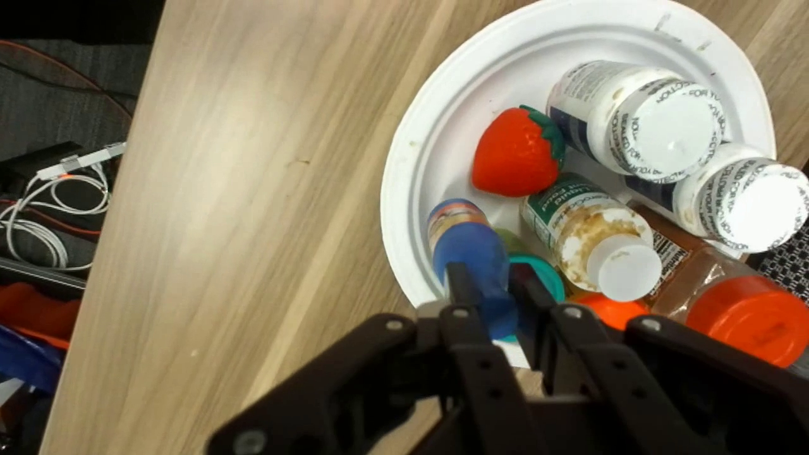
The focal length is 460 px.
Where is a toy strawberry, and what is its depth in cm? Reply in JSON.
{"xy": [515, 154], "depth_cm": 22.5}
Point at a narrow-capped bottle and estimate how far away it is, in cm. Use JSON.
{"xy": [588, 234], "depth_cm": 20.3}
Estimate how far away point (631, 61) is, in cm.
24.1
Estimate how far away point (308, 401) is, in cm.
9.2
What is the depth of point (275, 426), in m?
0.09
